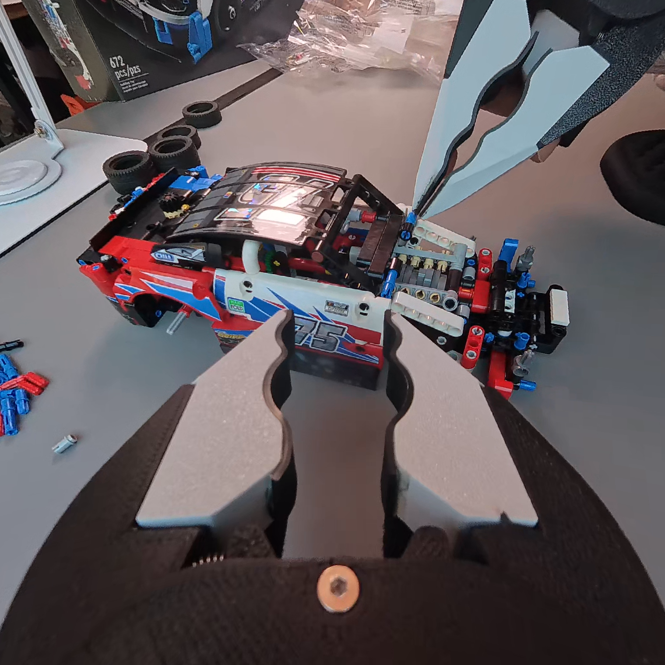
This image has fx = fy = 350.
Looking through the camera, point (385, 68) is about twenty inches away.
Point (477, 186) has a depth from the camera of eight inches.
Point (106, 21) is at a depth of eighteen inches.
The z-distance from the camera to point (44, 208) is thirteen inches.
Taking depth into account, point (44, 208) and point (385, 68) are eighteen inches apart.
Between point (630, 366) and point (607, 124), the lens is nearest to point (630, 366).
